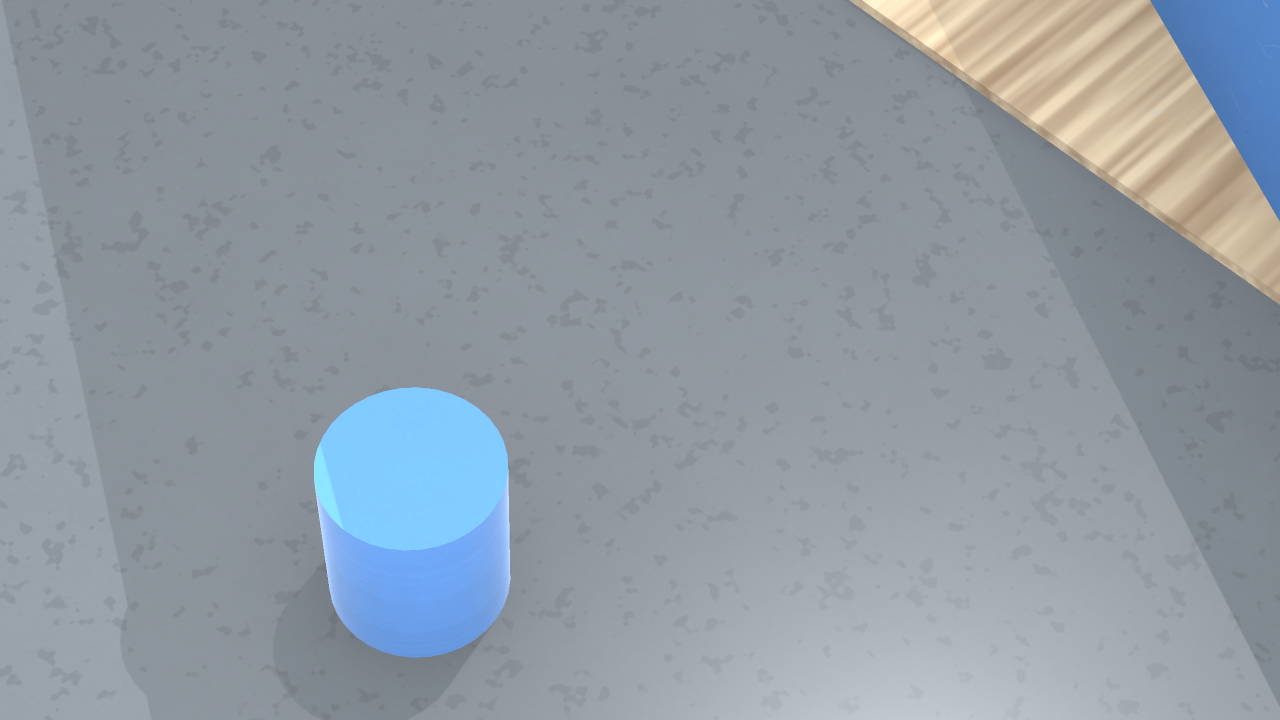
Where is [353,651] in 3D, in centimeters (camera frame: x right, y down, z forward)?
(-3.8, 3.8, 31.2)

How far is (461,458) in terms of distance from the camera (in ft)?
0.976

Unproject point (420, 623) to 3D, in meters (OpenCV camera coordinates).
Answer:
(-0.028, 0.034, 0.304)

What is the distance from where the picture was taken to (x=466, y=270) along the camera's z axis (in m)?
0.349

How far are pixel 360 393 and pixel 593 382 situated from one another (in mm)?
33

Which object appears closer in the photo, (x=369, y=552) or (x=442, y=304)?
(x=369, y=552)

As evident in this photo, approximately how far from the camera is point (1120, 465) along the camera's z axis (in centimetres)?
33.3

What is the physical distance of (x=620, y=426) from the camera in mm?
334

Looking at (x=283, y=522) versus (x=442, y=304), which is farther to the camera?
(x=442, y=304)

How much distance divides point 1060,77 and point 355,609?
14.4cm

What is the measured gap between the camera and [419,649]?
0.310 metres

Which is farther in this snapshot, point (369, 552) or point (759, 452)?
point (759, 452)

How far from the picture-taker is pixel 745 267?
35.1 cm

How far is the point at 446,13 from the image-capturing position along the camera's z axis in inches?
14.92

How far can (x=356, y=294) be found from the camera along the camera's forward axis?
1.134 feet

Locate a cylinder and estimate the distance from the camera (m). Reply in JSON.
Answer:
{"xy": [414, 520], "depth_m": 0.292}

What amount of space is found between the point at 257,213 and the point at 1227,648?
0.153 metres

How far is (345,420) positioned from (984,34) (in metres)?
0.134
